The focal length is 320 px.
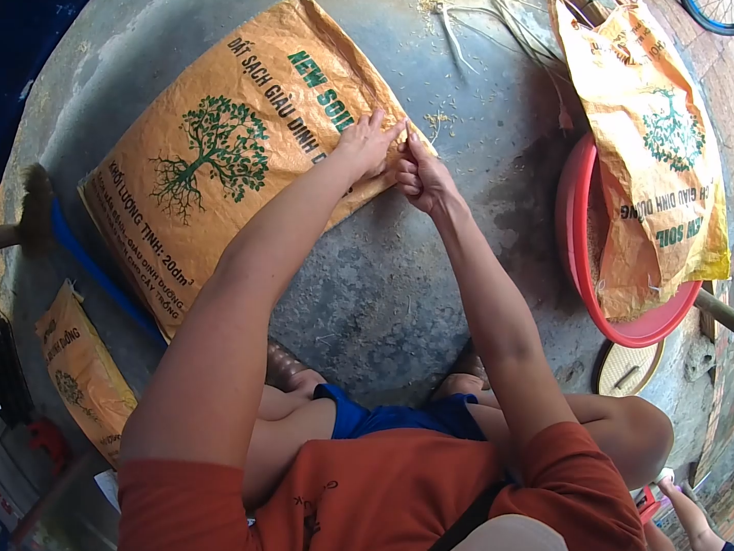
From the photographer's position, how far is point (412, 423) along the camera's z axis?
0.362 meters

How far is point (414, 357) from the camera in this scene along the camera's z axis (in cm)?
56.6

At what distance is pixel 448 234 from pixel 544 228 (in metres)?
0.250

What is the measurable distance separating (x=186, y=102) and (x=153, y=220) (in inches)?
7.76

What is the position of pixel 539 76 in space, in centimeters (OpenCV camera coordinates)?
(32.4, -37.7, 44.4)

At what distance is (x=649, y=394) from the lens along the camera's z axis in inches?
24.90

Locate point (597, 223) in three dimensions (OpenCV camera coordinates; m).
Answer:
(0.392, -0.089, 0.429)

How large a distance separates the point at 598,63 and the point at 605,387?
726 mm

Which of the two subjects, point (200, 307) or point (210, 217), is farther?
point (210, 217)

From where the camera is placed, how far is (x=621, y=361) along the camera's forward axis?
58.0 cm

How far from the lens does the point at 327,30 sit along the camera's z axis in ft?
1.306

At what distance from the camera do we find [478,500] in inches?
8.30

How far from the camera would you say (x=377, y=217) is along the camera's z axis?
0.501 m

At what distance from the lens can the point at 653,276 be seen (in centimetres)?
38.2

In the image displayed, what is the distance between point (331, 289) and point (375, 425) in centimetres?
23.8

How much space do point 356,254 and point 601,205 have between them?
437mm

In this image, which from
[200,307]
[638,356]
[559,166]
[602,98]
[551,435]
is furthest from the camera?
[638,356]

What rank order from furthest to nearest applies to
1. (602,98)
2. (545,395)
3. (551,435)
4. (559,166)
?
1. (559,166)
2. (602,98)
3. (545,395)
4. (551,435)

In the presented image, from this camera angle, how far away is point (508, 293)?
0.342 m

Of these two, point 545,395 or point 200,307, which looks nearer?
point 200,307

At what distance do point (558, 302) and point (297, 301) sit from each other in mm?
500

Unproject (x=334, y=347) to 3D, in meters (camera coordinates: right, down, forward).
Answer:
(-0.058, 0.128, 0.553)
